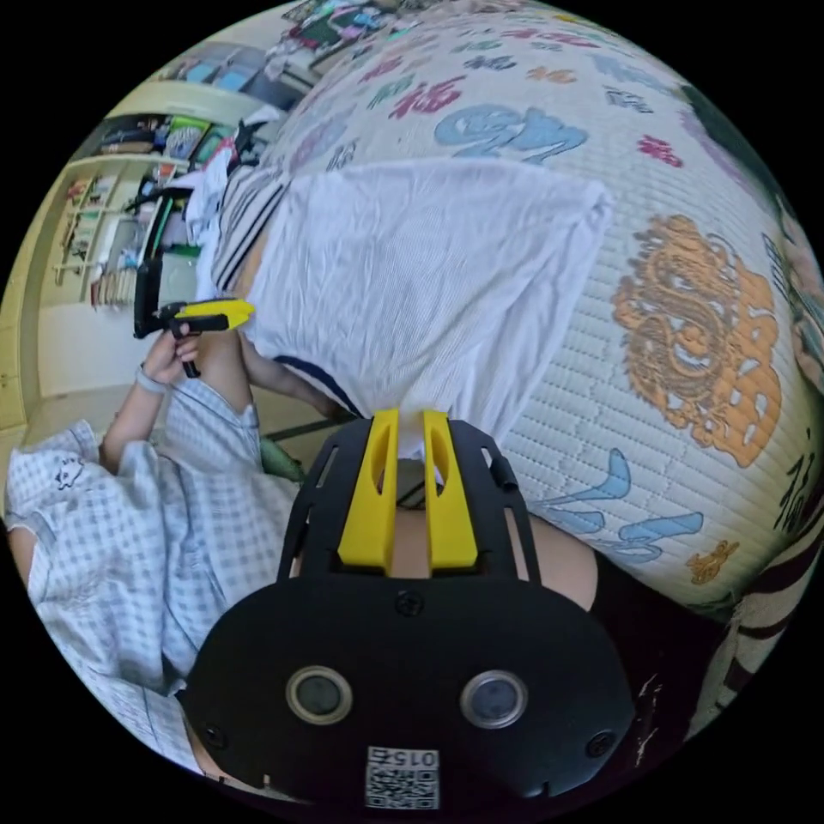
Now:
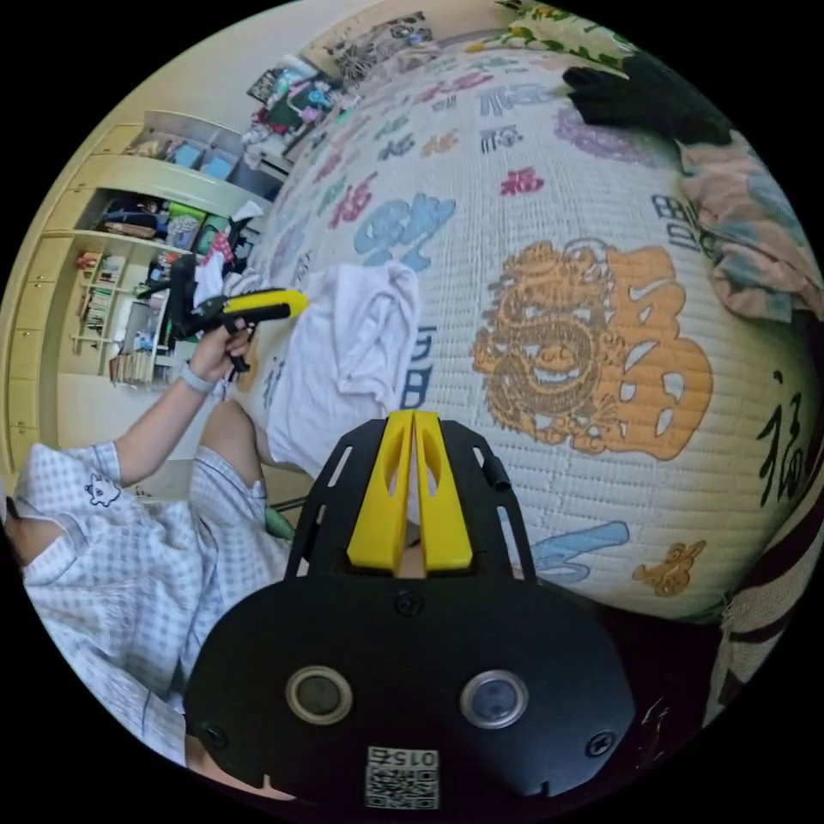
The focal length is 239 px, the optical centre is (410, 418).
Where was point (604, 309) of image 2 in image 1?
[732, 312]
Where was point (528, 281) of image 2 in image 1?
[676, 249]
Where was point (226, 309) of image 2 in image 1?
moved
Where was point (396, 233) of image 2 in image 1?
[504, 136]
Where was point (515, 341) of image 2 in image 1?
[661, 305]
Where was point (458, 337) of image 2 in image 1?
[598, 276]
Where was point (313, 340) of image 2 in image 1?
[359, 235]
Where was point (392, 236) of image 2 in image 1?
[499, 137]
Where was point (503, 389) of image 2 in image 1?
[644, 353]
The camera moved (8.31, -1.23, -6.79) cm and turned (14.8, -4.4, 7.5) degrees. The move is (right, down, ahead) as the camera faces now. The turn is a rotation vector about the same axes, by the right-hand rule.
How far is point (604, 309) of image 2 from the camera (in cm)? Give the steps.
Same point in image 1: (732, 312)
Lens distortion: too large to triangulate
Estimated depth ~ 12.6 cm
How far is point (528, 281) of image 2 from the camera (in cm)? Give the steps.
Same point in image 1: (676, 249)
Lens distortion: too large to triangulate
Estimated depth ~ 15.8 cm
